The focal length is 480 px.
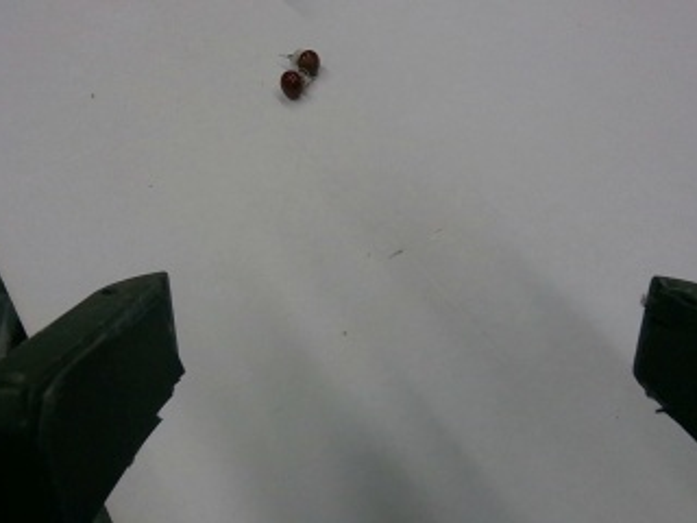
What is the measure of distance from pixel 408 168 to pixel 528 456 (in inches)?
4.51

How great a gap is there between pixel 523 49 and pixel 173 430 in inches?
8.75

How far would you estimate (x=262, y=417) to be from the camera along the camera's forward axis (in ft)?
0.496

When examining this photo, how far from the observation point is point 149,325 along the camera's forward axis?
0.080m

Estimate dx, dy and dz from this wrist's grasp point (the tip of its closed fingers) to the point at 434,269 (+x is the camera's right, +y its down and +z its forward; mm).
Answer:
(19, -4, 60)

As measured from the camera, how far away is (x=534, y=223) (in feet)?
0.589

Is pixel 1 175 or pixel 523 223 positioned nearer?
pixel 523 223

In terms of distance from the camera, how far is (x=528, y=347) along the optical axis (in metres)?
0.158

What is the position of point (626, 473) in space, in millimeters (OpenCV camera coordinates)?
(84, 64, 139)

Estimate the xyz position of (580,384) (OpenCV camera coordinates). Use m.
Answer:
(0.076, 0.040, 0.151)

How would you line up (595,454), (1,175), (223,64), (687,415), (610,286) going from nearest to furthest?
(687,415) → (595,454) → (610,286) → (1,175) → (223,64)

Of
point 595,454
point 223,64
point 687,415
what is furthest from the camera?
point 223,64

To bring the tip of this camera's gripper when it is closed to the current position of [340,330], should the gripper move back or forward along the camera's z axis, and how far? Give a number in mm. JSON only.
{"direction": "forward", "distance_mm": 52}

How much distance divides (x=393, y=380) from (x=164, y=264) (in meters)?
0.094

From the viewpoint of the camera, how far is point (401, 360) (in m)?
0.158

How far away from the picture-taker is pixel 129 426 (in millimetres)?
75

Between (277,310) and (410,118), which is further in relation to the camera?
(410,118)

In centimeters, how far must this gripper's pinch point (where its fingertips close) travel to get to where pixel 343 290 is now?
6.0

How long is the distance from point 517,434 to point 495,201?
0.087m

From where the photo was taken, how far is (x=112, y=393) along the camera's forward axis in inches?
2.75

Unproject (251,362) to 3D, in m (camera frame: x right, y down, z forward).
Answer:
(-0.032, 0.034, 0.160)

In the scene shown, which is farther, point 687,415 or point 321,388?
point 321,388

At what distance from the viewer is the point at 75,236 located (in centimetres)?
18.5

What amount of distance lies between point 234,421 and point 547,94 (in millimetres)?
188

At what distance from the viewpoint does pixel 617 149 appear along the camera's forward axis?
194 millimetres

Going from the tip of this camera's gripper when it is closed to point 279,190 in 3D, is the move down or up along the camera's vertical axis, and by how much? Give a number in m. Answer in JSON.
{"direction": "up", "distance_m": 0.035}

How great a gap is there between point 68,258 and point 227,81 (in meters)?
0.105
